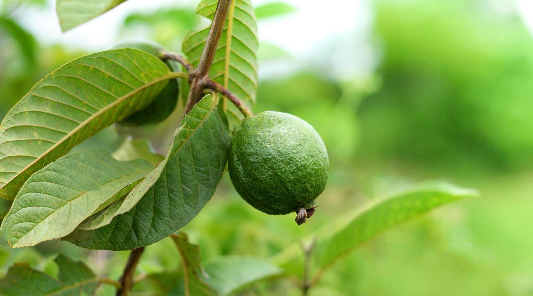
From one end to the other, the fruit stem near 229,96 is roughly 3 cm.
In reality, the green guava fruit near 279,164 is 5 cm wide.
